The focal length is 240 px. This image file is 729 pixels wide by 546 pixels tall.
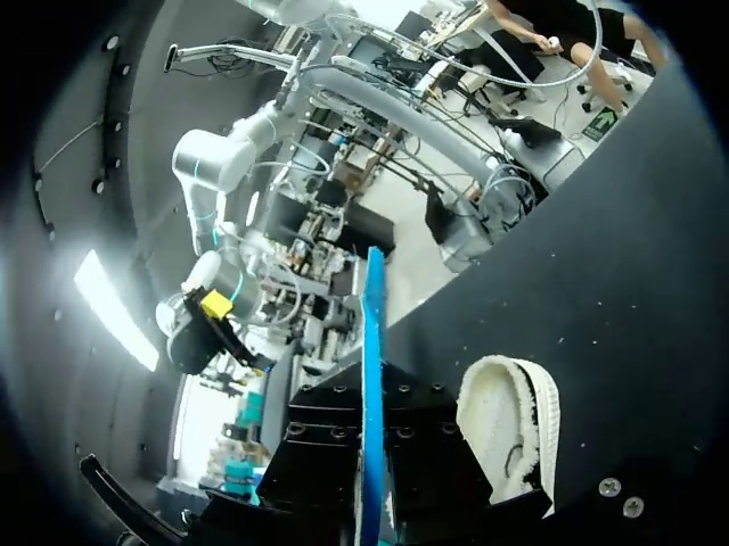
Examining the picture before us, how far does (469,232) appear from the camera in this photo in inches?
36.61

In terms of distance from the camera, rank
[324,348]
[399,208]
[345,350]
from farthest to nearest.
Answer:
[324,348] → [399,208] → [345,350]

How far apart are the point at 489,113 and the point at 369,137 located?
364.0 cm

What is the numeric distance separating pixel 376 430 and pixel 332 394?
0.02m

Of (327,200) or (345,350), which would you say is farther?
(327,200)

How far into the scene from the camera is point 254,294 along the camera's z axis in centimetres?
53.0

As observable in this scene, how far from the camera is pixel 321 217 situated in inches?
90.23

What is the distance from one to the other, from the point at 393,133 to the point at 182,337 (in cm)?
115.0

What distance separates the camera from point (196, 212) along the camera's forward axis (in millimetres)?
457

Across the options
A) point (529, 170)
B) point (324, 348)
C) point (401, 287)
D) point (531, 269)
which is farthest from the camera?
point (324, 348)

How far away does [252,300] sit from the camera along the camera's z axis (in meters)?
0.52

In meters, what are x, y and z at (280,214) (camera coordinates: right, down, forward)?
(-0.854, -0.618, 2.084)

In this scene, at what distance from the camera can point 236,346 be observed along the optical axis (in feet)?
0.99

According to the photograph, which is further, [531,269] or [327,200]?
[327,200]

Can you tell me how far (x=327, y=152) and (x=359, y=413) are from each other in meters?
4.62

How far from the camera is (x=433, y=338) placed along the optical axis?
0.29 metres

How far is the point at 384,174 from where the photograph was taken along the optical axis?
3.56m

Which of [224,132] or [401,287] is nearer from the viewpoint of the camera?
[401,287]

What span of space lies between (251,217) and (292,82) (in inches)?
202.36

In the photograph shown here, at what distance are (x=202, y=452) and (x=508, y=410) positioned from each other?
5436mm

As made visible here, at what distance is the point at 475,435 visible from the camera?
15.5 centimetres

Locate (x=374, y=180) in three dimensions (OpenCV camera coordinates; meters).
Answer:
(0.036, -1.727, 3.908)

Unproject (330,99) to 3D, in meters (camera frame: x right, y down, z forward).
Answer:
(-0.147, -0.647, 0.673)
